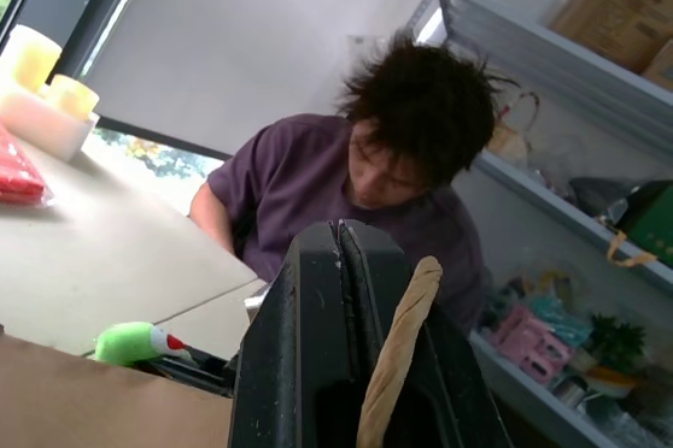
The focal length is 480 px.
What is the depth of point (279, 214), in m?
0.94
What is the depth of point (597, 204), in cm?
137.1
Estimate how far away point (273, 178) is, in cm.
93.6
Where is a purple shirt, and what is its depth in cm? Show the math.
Location: (286, 176)
Opposite edges: (210, 175), (478, 243)
Size in the image = √((478 − 210)² + (243 − 175)²) = 276 px
Physical size ≈ 54.0 cm
Depth = focal length × physical size / size in the image = 480 × 54.0 / 276 = 93.9 cm
